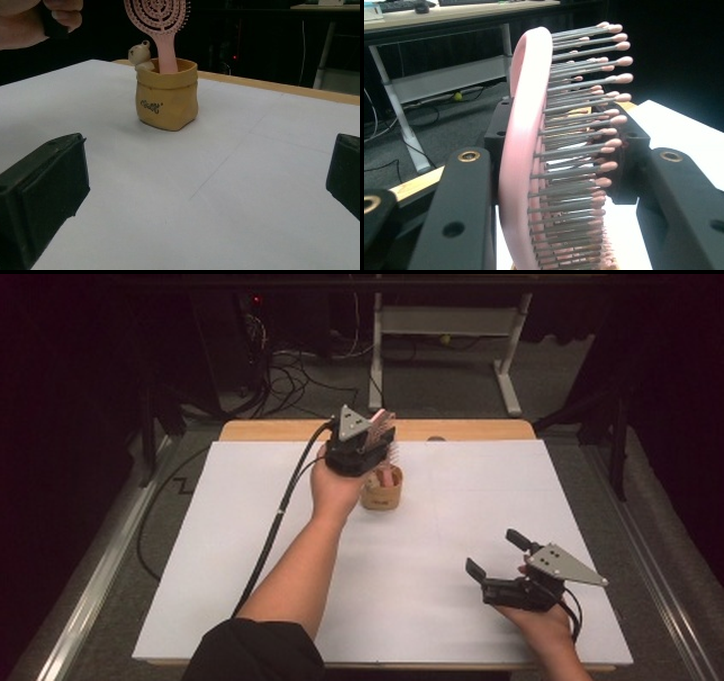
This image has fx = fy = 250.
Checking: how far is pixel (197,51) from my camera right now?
165.4 cm.
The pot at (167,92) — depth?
29.2 cm.
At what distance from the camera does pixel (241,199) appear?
21.2 cm.
